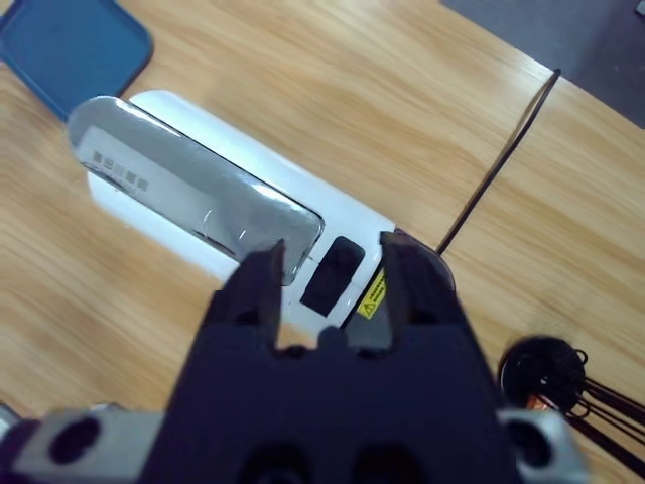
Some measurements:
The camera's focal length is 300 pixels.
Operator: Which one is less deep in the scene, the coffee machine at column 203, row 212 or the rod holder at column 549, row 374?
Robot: The coffee machine.
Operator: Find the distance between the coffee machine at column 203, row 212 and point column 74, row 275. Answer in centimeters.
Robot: 36.5 centimeters.
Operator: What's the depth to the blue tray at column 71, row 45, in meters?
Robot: 0.410 meters.
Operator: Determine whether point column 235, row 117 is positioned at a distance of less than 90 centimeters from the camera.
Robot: Yes.
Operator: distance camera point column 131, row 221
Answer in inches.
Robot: 7.8 inches.
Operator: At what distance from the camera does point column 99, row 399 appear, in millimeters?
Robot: 409 millimeters.
